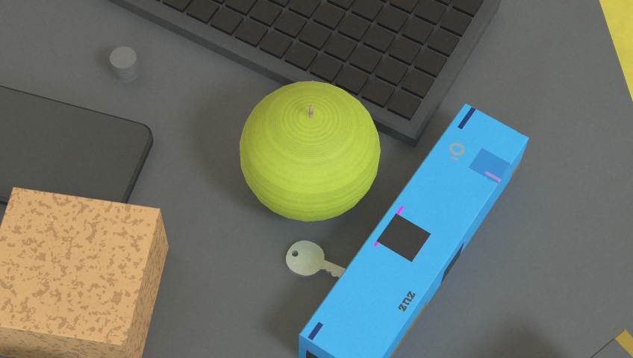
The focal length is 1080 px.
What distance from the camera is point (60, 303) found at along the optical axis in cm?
58.3

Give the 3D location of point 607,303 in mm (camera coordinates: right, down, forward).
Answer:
(174, 74, 645)

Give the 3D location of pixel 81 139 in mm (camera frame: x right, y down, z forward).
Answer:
(-148, -25, 683)

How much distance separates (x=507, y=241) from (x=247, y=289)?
0.530 ft

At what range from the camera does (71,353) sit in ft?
1.962

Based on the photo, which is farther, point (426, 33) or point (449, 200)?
point (426, 33)

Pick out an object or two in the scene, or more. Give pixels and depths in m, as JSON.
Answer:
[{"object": "key", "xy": [310, 261], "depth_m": 0.650}]

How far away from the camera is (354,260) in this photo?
2.013ft

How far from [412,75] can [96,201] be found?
0.222m

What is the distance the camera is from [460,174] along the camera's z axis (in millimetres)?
642

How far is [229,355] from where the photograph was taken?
624 mm

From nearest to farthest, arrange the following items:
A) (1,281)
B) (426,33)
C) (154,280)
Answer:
(1,281) < (154,280) < (426,33)

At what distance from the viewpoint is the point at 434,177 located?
64.1 centimetres

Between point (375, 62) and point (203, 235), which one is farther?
point (375, 62)

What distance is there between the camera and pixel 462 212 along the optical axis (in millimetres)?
630

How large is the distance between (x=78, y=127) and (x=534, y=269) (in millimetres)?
298

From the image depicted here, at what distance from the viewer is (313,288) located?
0.646 metres

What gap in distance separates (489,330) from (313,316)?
111 mm
